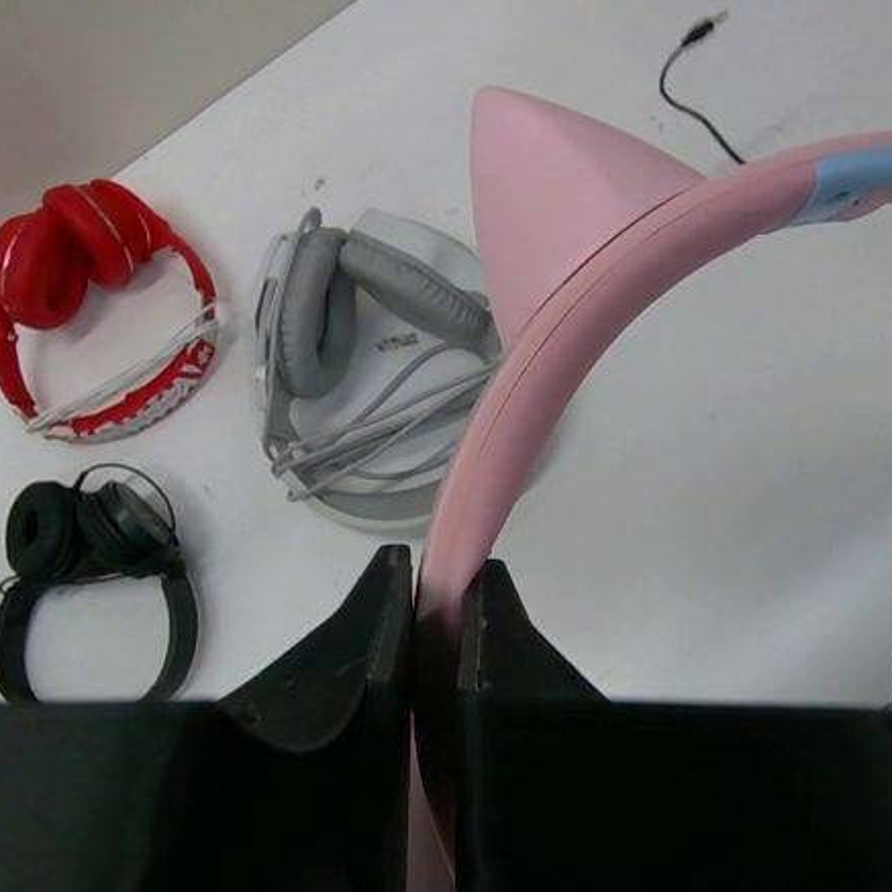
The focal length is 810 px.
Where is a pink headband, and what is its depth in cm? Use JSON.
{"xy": [590, 221], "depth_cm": 13.6}
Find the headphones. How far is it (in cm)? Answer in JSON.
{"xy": [92, 231], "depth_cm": 58.9}
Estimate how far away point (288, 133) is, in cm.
67.0
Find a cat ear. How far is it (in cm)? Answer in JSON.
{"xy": [564, 180], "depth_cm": 14.3}
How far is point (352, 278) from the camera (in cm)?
55.3
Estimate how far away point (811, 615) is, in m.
0.48
